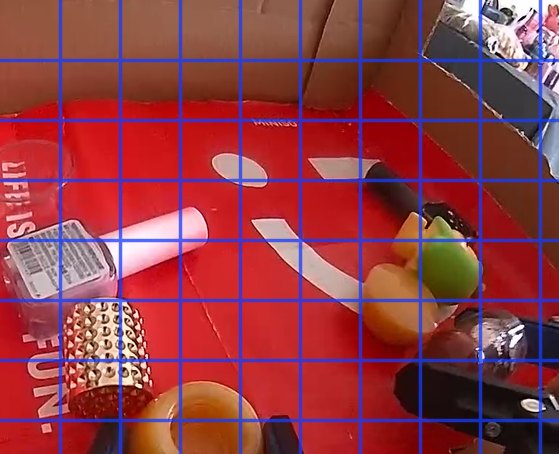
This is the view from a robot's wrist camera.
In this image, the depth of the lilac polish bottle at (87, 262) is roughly one hundred thirty-eight millimetres.
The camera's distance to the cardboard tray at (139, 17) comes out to two hundred thirty-four millimetres.
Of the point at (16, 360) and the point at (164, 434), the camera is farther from the point at (16, 360).
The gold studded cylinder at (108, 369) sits one hundred ten millimetres from the camera.
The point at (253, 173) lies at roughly two hundred fifty millimetres from the camera.
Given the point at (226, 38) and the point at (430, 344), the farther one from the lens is the point at (226, 38).
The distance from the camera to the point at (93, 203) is one hundred eighty-seven millimetres.
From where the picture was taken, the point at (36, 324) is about one hundred twenty-seven millimetres away.
